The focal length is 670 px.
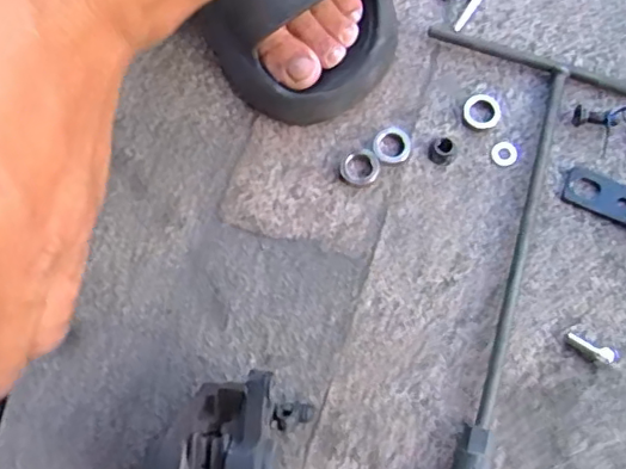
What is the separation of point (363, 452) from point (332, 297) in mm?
89

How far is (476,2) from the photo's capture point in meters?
0.441

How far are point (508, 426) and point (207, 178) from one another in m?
0.234

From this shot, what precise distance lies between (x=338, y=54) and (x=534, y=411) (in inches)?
9.59

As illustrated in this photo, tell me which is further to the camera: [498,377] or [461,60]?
[461,60]

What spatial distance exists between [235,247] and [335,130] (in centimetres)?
9.6

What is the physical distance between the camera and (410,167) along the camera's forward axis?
1.373 feet

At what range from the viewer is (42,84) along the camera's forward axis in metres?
0.165

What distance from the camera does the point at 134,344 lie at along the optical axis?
1.336 ft

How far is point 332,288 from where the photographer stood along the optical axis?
1.325 ft

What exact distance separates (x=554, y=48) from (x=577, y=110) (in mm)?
47

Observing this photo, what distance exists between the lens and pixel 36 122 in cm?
16.6

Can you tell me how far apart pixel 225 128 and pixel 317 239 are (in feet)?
0.310

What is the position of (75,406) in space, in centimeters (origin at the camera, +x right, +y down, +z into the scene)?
(-13.2, 9.7, 40.0)

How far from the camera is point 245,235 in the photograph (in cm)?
41.8

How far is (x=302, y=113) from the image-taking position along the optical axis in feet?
1.366

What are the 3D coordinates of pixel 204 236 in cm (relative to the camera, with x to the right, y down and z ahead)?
(-6.5, 0.1, 41.9)

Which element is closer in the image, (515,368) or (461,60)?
(515,368)

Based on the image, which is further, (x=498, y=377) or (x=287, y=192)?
(x=287, y=192)

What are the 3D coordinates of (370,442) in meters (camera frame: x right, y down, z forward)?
(0.033, 0.116, 0.380)

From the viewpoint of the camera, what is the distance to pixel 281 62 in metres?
0.416
